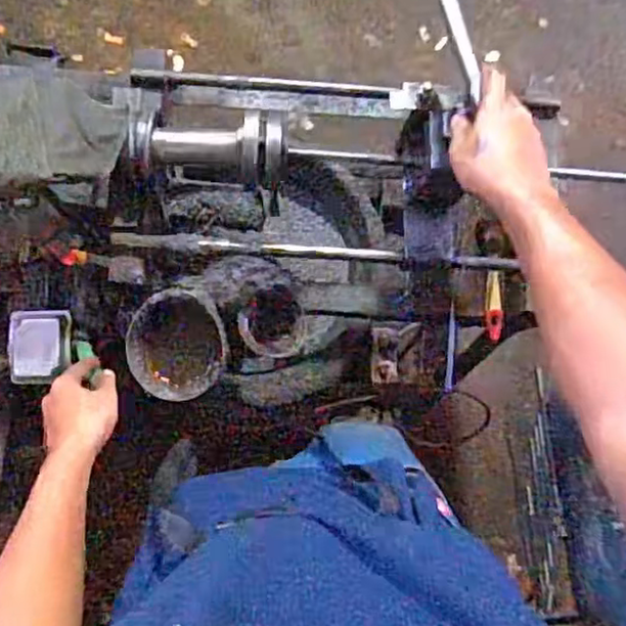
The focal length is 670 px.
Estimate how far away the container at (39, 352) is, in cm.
80.0
